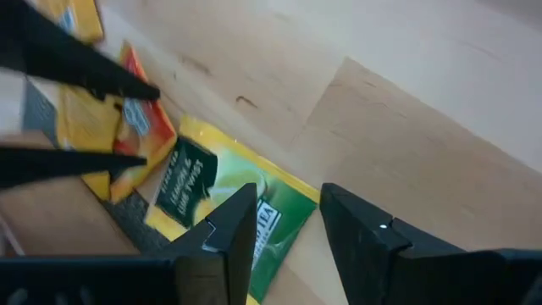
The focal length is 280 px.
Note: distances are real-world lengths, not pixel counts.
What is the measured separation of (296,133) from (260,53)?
0.116 feet

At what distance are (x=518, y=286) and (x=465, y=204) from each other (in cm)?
5.7

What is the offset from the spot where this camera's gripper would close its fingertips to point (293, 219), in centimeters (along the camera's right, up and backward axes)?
(-0.1, -0.9, -0.4)

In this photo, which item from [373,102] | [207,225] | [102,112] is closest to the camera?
[207,225]

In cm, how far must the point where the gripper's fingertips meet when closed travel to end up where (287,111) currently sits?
3.5

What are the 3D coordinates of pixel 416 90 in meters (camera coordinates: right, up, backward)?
(0.047, 0.019, -0.087)

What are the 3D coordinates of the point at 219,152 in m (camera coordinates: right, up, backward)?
(-0.022, -0.001, -0.127)

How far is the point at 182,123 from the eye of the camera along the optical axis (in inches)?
5.31

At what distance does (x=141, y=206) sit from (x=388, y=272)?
0.143 m

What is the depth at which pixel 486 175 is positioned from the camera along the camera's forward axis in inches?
3.21

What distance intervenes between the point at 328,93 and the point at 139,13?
0.356 feet

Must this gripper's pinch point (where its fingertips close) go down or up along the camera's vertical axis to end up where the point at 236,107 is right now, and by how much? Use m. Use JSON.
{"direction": "up", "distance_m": 0.038}

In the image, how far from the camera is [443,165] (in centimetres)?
8.7

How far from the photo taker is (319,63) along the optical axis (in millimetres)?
100

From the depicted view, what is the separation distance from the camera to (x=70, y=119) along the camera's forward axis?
0.167 m

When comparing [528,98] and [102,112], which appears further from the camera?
[102,112]

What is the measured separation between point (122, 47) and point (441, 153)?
6.24 inches

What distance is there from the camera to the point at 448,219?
0.289 feet

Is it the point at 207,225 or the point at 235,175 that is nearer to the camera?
the point at 207,225

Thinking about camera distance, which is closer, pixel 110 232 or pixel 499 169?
pixel 499 169

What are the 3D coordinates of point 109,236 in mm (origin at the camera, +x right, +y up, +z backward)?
(-100, -53, -173)

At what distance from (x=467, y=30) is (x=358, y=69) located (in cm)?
3.1

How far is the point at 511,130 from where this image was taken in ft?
0.254

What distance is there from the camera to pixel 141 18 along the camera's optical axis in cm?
14.0

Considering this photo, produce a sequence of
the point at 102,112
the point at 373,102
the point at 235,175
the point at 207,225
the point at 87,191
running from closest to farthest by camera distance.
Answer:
1. the point at 207,225
2. the point at 373,102
3. the point at 235,175
4. the point at 102,112
5. the point at 87,191

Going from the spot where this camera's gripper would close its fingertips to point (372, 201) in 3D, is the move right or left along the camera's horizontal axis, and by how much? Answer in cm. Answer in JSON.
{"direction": "right", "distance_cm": 2.6}

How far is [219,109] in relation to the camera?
0.125 meters
